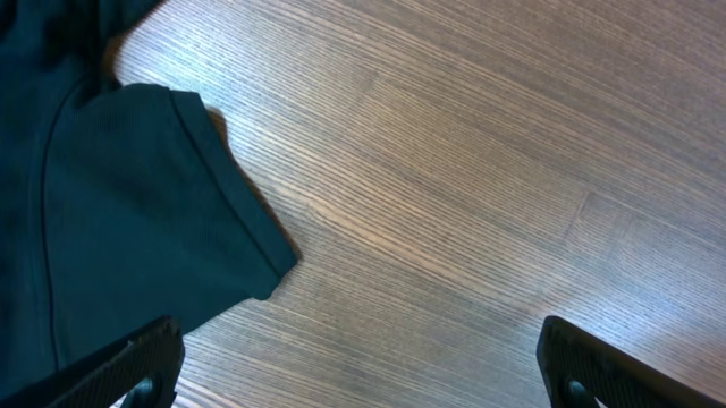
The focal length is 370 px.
Prompt: How far are the tips of the gripper jaws from the black garment at x=142, y=238, in millimetres? Leave out the unit.
Response: 169

